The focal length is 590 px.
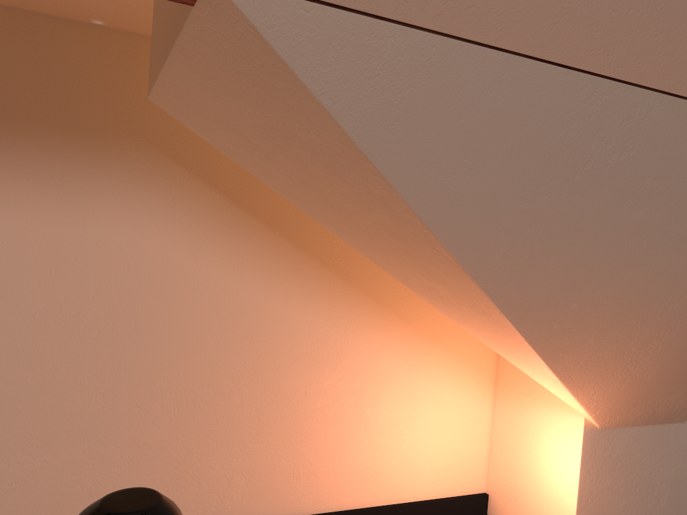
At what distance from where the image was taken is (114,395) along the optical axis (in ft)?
6.98

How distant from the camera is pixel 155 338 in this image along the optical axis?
2170 mm

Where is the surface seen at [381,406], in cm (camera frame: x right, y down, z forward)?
(17, 55, 259)

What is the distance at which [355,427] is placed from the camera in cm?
255

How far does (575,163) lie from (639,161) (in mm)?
181

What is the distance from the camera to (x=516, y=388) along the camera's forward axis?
2701mm

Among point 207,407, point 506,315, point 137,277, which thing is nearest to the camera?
point 506,315

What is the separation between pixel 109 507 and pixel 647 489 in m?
2.52

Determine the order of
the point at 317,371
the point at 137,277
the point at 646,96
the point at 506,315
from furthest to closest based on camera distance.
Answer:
the point at 317,371
the point at 137,277
the point at 506,315
the point at 646,96

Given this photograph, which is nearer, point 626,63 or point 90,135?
point 626,63

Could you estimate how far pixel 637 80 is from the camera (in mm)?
1235

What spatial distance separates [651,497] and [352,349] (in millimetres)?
1432

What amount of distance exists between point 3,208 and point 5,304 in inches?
12.5

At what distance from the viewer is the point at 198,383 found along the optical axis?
7.39 feet

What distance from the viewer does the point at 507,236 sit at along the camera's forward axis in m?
1.44

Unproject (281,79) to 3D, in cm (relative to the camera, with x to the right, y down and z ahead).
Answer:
(-11, -36, 107)

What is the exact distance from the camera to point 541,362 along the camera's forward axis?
1913mm

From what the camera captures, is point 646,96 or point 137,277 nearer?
point 646,96

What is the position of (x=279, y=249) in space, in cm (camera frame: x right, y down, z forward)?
(-25, -13, 234)

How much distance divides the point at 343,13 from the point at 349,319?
1.62 m

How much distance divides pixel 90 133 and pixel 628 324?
6.23ft

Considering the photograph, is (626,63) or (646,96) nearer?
(626,63)

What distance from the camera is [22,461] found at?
2.03 meters
